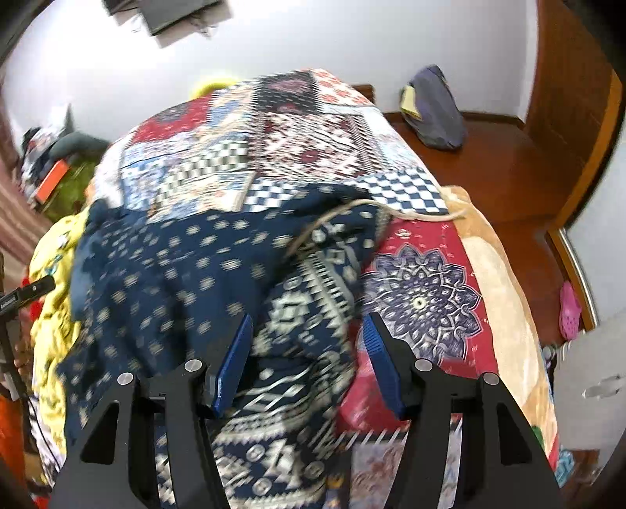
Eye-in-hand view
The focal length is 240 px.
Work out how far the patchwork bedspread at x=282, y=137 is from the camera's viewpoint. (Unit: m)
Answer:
0.403 m.
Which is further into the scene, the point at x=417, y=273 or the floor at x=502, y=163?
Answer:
The floor at x=502, y=163.
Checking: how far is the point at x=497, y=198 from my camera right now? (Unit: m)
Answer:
0.805 m.
